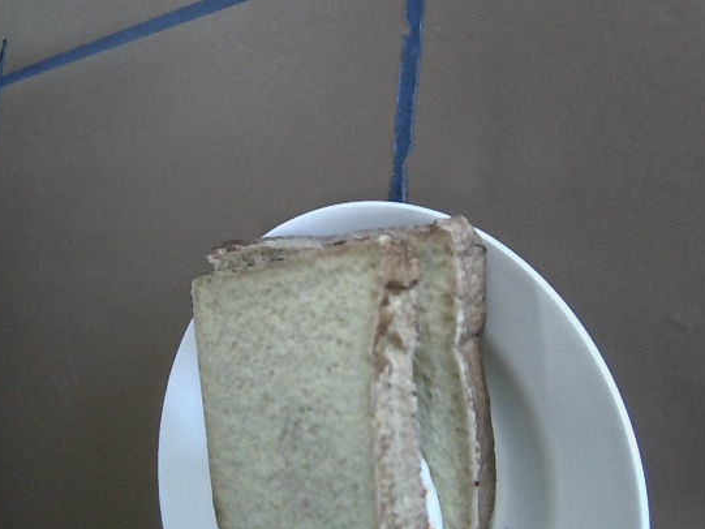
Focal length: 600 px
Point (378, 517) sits 17.2 centimetres from the camera.
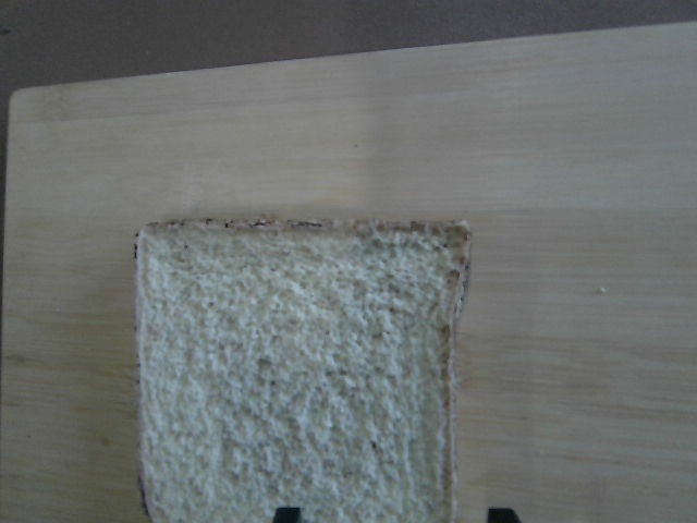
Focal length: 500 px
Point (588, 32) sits 15.6 centimetres from the camera.
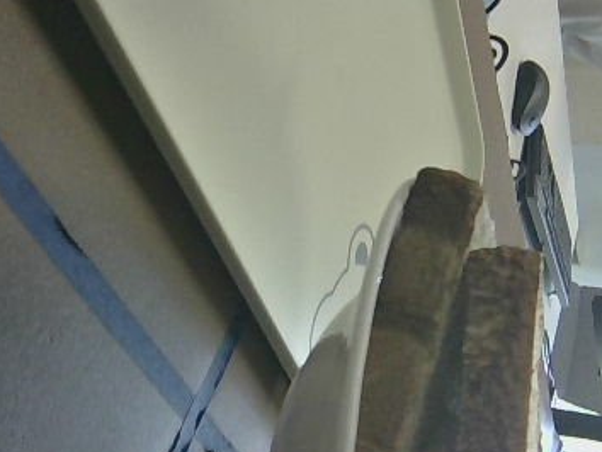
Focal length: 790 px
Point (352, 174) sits 39.7 centimetres from the camera.
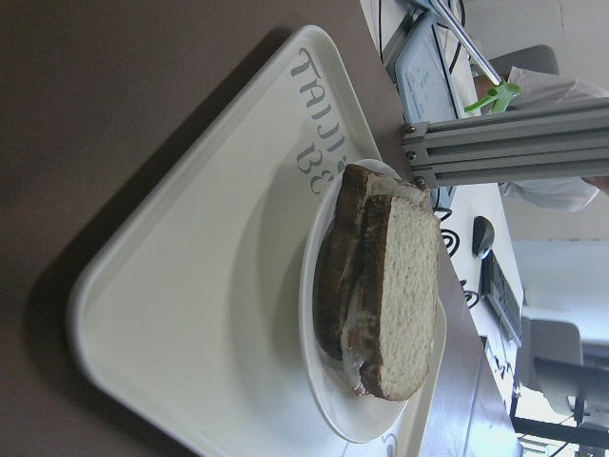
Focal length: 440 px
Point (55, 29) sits 17.0 centimetres from the camera.
